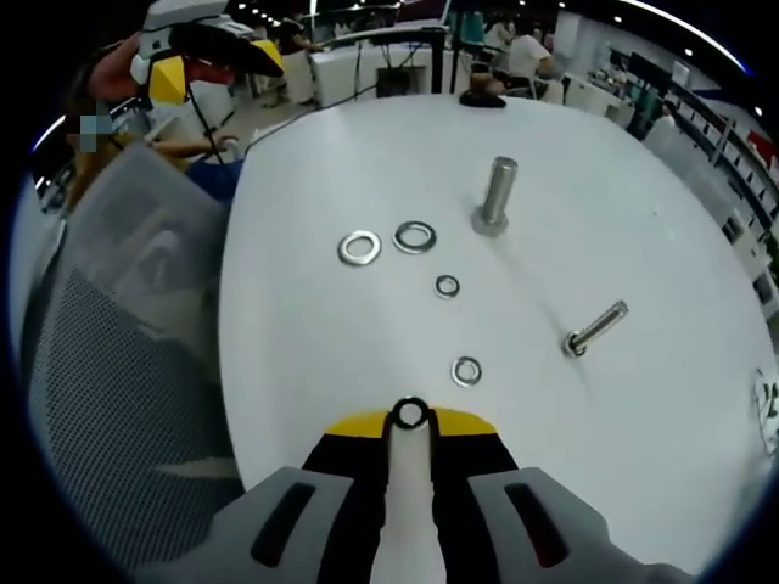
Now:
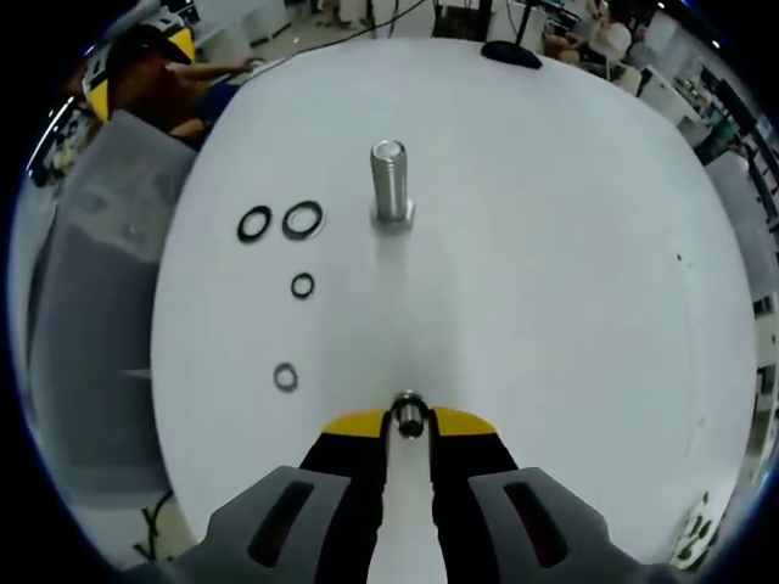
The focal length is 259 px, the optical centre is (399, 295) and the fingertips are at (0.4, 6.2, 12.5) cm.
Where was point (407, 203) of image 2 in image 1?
[507, 208]
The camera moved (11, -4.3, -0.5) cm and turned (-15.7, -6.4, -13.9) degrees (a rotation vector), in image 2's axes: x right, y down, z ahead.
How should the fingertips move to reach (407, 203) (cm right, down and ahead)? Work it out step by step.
In image 1: (507, 208)
Lens distortion: too large to triangulate
Estimated depth ≈ 15.5 cm
Right of the camera ≈ 0.5 cm
Down from the camera ≈ -5.7 cm
Offset = (right, down, depth) - fingertips = (0.5, -5.7, 15.5) - (0.4, 6.2, 12.5) = (0.1, -11.9, 3.0) cm
Is that point where the fingertips would close? no
